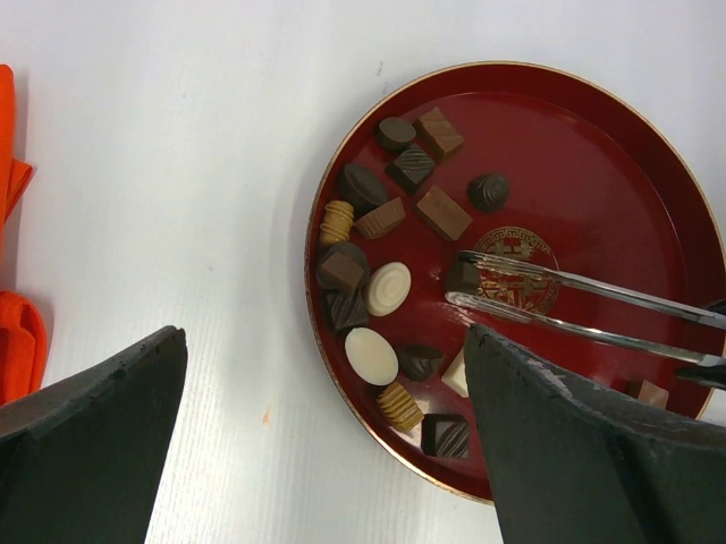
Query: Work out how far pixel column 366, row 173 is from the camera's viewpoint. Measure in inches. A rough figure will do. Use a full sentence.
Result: From the viewpoint of this photo, pixel column 366, row 173 is 13 in away.
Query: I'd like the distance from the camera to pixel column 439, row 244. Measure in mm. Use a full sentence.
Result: Along the camera's viewing axis, pixel column 439, row 244 is 345 mm out.
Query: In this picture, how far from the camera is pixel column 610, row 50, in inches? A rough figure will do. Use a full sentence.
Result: The z-distance from the camera to pixel column 610, row 50 is 16 in.
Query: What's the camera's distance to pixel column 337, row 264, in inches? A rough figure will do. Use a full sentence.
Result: The estimated depth of pixel column 337, row 264 from the camera is 12 in.
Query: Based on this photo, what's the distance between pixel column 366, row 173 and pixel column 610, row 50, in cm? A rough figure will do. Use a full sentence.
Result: Taking depth into account, pixel column 366, row 173 and pixel column 610, row 50 are 24 cm apart.
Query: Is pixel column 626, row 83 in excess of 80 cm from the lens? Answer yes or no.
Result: no
